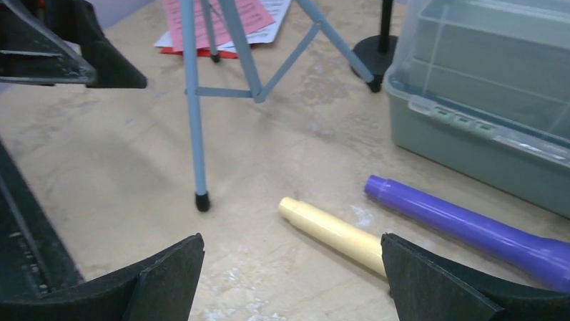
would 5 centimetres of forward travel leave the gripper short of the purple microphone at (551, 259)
yes
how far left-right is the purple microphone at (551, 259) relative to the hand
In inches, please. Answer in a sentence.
The TCP must translate sideways to align with the purple microphone at (551, 259), by 9.2 inches right.
